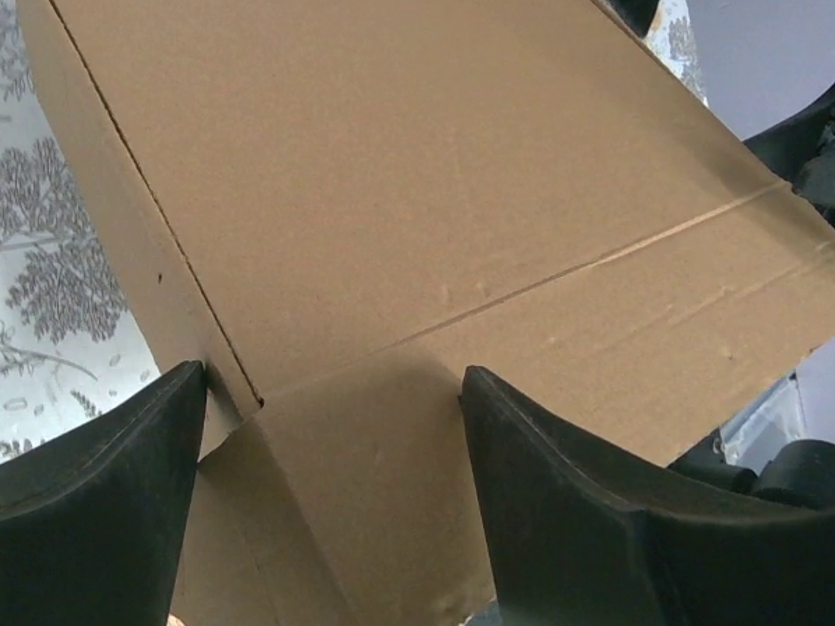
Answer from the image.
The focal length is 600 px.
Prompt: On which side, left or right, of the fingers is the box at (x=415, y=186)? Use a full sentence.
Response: In this image, the box at (x=415, y=186) sits on the gripper's right.

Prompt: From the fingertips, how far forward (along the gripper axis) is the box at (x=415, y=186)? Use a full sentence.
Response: Along where the gripper points, the separation between its tips and the box at (x=415, y=186) is 6.1 cm.

